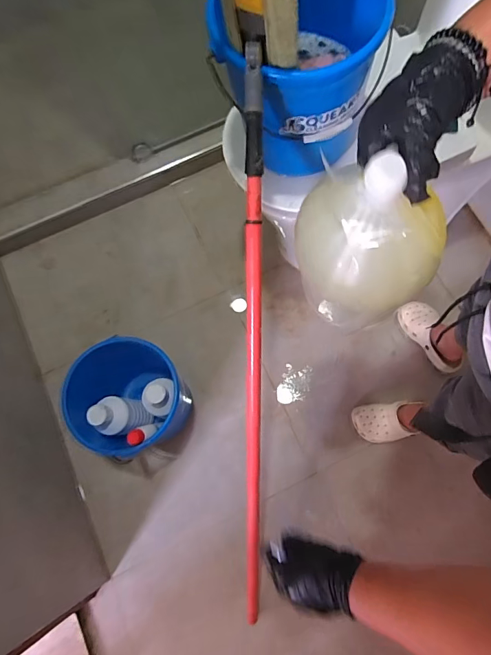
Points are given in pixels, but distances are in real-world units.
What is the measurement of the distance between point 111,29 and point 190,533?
1.935 meters

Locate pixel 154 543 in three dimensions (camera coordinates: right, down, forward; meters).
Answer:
(-0.234, 0.582, 1.034)

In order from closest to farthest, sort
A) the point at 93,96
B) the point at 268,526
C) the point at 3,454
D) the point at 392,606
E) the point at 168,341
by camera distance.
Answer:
the point at 392,606 < the point at 3,454 < the point at 268,526 < the point at 168,341 < the point at 93,96

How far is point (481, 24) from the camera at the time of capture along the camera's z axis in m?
0.275

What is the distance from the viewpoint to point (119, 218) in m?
1.346

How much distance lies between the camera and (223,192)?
52.42 inches

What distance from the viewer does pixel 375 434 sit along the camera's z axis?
1.009m

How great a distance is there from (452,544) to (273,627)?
505 mm

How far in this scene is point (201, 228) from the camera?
51.96 inches

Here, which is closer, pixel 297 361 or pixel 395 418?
pixel 395 418

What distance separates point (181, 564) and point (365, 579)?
85.0 cm

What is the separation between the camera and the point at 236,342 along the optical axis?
3.776 ft

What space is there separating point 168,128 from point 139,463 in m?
1.104

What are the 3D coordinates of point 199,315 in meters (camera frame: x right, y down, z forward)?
(-0.130, -0.023, 1.216)

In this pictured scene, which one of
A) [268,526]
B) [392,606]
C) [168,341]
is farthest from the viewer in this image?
[168,341]

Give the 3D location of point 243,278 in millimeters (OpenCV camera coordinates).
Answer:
(3, -143, 1263)

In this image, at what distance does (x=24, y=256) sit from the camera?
1.326 meters

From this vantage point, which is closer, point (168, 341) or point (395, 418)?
point (395, 418)

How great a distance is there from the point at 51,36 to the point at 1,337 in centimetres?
129.7

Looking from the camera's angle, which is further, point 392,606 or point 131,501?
point 131,501

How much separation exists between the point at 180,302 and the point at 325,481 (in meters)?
0.677

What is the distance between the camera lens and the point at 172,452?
1.103m

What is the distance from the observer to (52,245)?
134.7cm
